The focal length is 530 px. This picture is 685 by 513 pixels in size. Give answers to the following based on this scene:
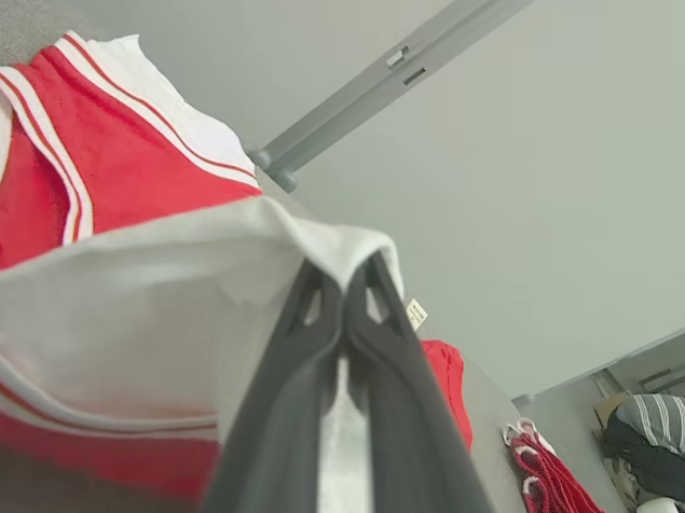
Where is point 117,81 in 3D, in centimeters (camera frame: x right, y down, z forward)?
(-13.0, -10.1, 29.6)

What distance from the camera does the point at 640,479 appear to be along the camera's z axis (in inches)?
101.77

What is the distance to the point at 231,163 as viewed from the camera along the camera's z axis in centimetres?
37.0

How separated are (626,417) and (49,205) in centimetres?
301.4

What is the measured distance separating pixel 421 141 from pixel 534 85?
0.577ft

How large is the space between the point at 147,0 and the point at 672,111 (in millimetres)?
752

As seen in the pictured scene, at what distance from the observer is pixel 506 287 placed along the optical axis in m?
1.032

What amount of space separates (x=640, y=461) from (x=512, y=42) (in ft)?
8.354

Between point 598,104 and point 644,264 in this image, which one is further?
point 644,264

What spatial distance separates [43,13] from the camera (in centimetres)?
29.1

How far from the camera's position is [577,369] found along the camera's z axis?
1241 millimetres

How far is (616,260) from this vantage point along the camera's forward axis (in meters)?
1.002

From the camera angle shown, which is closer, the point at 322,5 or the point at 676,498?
the point at 322,5

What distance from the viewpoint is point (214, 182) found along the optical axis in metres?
0.334

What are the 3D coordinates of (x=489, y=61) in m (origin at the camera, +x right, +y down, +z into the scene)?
(0.203, -0.267, 0.717)

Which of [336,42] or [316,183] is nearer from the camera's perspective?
[336,42]

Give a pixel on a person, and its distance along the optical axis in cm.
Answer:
[682, 446], 251.0 cm

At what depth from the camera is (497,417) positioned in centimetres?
58.2
